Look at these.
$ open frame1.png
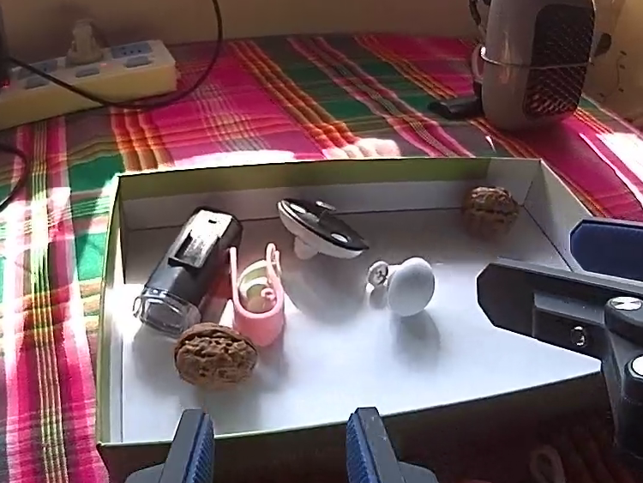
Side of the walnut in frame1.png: left.
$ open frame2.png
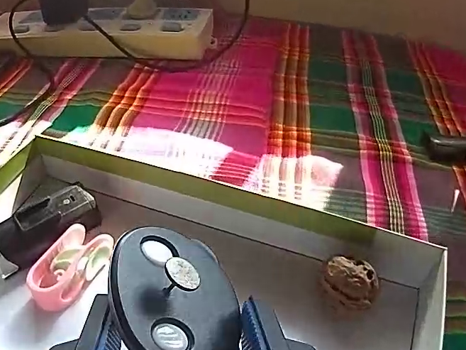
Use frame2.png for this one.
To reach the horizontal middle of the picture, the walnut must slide left.
